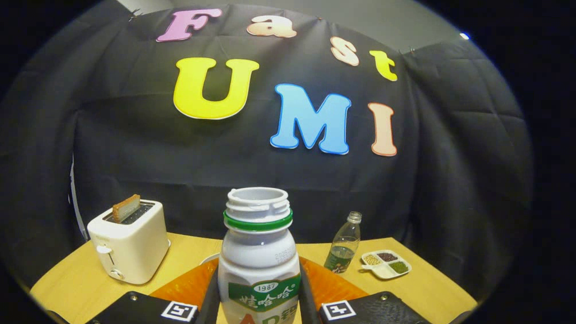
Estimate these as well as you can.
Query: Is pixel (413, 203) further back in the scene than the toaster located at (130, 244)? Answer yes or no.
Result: Yes
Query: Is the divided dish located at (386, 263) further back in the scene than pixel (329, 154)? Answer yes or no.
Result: No
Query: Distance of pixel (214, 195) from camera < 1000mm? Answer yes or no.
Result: Yes
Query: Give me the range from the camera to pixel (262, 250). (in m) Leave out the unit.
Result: 0.086
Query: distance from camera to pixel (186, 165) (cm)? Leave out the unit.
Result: 60.2
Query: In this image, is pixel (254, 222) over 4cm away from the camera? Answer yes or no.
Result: Yes
